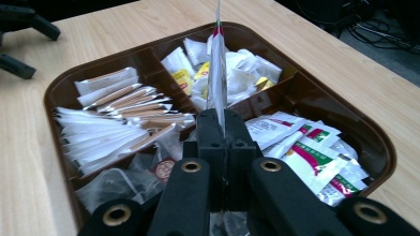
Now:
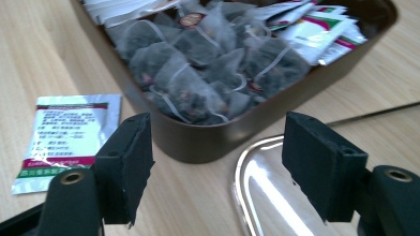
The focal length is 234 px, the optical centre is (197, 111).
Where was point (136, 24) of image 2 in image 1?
[109, 173]
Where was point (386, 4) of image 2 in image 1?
[384, 142]
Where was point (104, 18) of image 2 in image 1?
[82, 163]
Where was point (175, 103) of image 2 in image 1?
out of view
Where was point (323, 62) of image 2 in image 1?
hidden
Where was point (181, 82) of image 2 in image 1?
out of view
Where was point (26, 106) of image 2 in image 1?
out of view
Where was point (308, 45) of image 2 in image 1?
hidden
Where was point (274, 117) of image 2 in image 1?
out of view
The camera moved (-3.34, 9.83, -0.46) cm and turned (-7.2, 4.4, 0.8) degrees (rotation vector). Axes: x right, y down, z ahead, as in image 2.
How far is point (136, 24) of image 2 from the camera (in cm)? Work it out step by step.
Same point in image 1: (109, 173)
Lens distortion: small
Corrected for the turn = (109, 173) rotated by (7.2, -4.4, -0.8) degrees = (91, 145)
Parallax in y = 145 − 24 = 121 px
Pixels from centre = 145 − 111 = 34 px
Depth = (focal length × move down − pixels from centre × move ahead) ÷ parallax = (234 × 9.83 − 34 × (-0.46)) ÷ 121 = (2300.22 − (-15.64)) ÷ 121 = 2315.86 ÷ 121 = 19.1 cm
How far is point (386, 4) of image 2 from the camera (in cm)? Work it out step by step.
Same point in image 1: (384, 142)
Lens distortion: small
Corrected for the turn = (384, 142) rotated by (7.2, -4.4, -0.8) degrees = (355, 109)
Parallax in y = 109 − 4 = 105 px
Pixels from centre = 109 − 111 = -2 px
Depth = (focal length × move down − pixels from centre × move ahead) ÷ parallax = (234 × 9.83 − (-2) × (-0.46)) ÷ 105 = (2300.22 − 0.92) ÷ 105 = 2299.3 ÷ 105 = 21.9 cm
